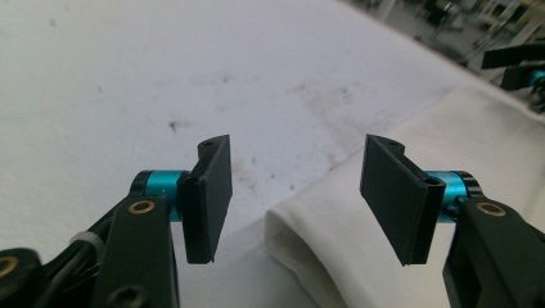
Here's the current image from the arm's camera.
When the point at (278, 152) and the point at (363, 270) are compared by distance to the camera, the closer is the point at (363, 270).
The 3D distance between the point at (196, 140) and the point at (192, 32) comes to 163 mm.
The point at (75, 85) has a depth from the camera of 187 mm.
The distance from the camera to the point at (196, 140) comes out to 181 mm.
The estimated depth of the point at (192, 32) from the camera is 289 mm.
From the lens, the point at (351, 203) is about 176 mm away.
The estimated depth of the point at (233, 119) from the camera is 207 mm.
